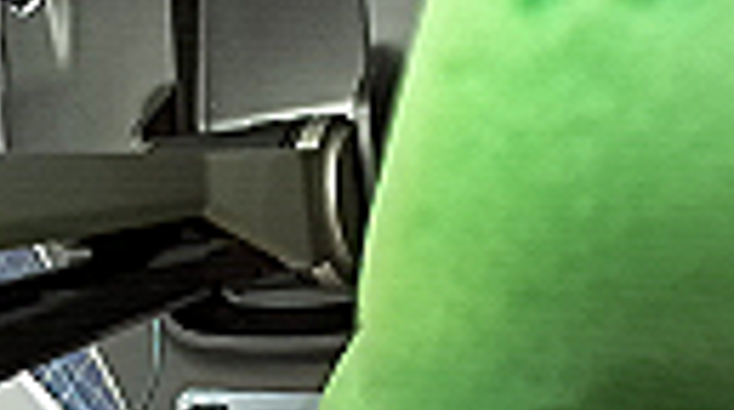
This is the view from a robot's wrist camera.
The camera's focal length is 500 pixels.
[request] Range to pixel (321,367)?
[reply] 41.9 centimetres
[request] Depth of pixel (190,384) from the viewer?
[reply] 46.2 centimetres
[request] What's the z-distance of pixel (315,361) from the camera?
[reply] 42.0 centimetres
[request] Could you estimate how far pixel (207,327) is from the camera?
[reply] 43.4 centimetres
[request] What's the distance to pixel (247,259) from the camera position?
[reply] 25.8 centimetres
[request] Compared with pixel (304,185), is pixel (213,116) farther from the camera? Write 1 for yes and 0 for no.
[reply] 1
